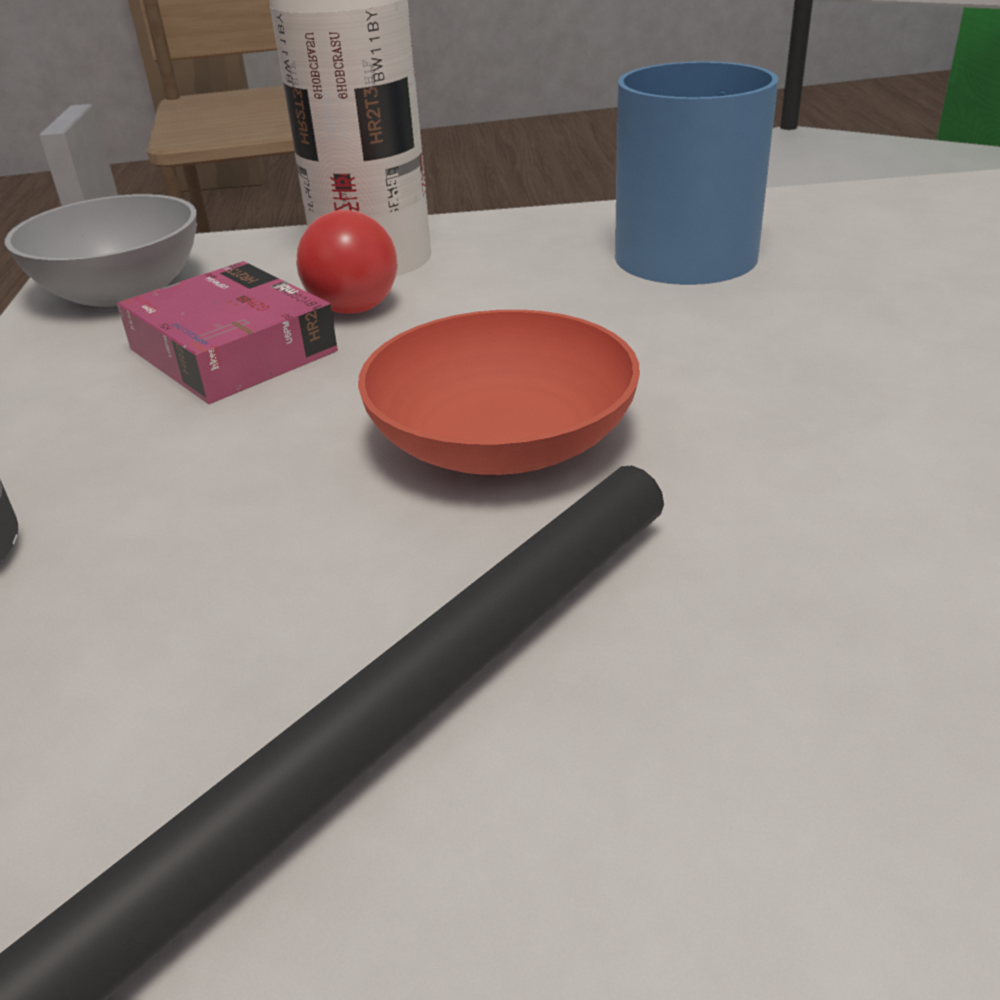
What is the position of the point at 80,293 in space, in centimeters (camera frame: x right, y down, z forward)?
(-24.1, -11.9, 55.8)

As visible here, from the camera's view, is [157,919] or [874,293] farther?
[874,293]

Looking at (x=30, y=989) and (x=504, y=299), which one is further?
(x=504, y=299)

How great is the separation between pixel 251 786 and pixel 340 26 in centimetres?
41.7

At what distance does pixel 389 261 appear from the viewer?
21.11 inches

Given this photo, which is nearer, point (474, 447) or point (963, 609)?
point (963, 609)

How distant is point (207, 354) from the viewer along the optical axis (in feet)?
1.54

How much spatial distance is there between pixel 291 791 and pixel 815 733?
15.6cm

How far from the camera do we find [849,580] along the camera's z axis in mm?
352

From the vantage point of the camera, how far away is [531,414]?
17.73 inches

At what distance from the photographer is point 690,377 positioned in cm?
48.0

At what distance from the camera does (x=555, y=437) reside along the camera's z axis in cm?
37.9

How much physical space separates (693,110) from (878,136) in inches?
47.39

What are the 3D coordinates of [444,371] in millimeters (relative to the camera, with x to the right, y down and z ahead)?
(-27, -62, 470)

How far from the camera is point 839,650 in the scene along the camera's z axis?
12.74 inches

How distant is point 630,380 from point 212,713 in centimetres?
22.0

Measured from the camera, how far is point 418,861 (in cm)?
26.7

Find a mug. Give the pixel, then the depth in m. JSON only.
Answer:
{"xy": [692, 170], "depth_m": 0.531}
